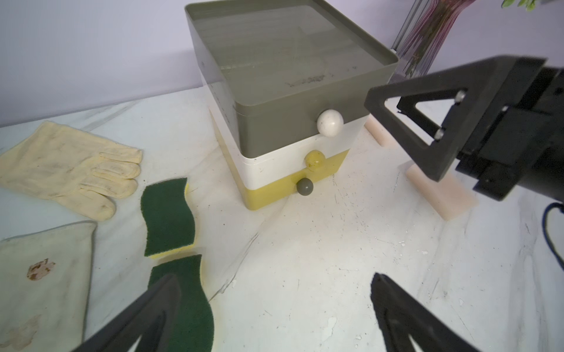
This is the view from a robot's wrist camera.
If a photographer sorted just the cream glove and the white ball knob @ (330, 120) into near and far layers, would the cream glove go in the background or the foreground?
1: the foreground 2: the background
2: the background
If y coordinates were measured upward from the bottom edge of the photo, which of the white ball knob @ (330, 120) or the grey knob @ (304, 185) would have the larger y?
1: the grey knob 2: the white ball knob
2: the white ball knob
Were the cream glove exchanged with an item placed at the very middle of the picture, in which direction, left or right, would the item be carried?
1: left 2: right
1: left
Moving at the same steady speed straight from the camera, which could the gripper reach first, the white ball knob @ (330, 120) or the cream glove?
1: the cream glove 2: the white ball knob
2: the white ball knob
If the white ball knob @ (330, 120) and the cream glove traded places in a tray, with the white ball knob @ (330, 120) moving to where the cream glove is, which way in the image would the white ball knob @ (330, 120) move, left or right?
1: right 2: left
2: left
